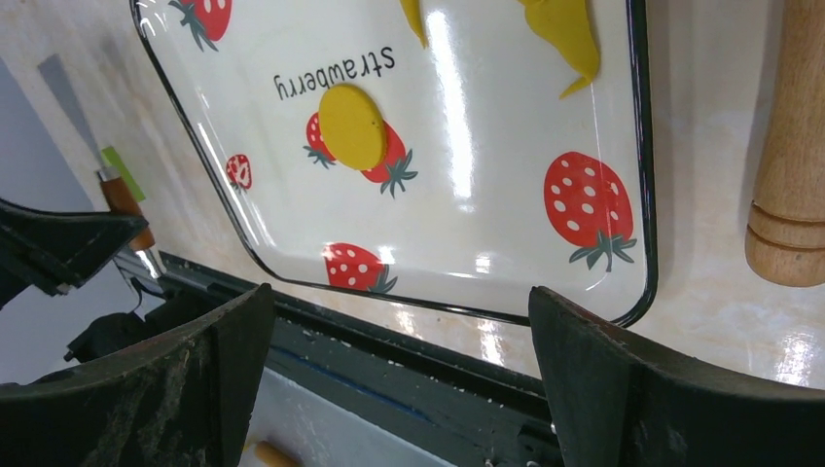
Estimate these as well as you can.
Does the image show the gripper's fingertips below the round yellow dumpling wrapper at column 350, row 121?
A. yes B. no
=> A
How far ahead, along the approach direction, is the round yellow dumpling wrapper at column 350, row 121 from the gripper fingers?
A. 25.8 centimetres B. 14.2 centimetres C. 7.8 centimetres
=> B
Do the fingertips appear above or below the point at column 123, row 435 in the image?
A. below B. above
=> B
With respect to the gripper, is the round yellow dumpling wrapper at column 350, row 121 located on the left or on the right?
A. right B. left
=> B
